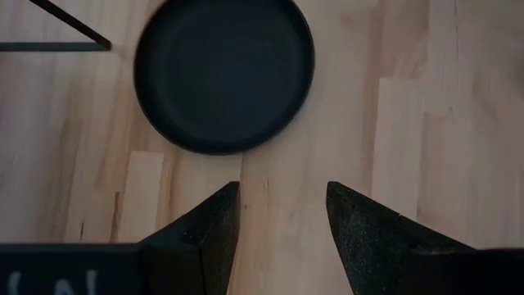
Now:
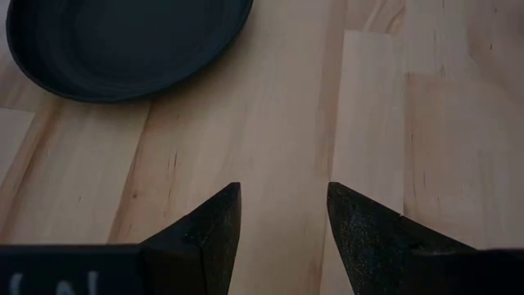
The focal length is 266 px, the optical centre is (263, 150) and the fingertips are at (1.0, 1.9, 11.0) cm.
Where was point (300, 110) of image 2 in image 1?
[348, 146]
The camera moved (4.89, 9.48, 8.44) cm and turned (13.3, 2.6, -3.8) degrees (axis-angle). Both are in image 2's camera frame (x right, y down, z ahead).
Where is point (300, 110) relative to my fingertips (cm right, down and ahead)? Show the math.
Same point in image 1: (348, 146)
Lens distortion: small
With the camera's turn undone = (348, 146) rotated by (-13.3, -2.6, 3.8) degrees = (335, 214)
Parallax in y = 214 - 110 = 104 px
Pixels from centre = 214 - 150 = 64 px
Depth = (focal length * move down - pixels from centre * move ahead) / parallax = (266 * 9.48 - 64 * 8.44) / 104 = (2521.68 - 540.16) / 104 = 1981.52 / 104 = 19.1 cm
Right of the camera = (x - centre x) * depth / focal length = (300 - 263) * 19.1 / 266 = 2.7 cm
Down from the camera = (y - centre y) * depth / focal length = (110 - 150) * 19.1 / 266 = -2.9 cm
Offset = (right, down, depth) - fingertips = (2.7, -2.9, 19.1) - (1.0, 1.9, 11.0) = (1.7, -4.8, 8.1) cm
Between the fingers? no
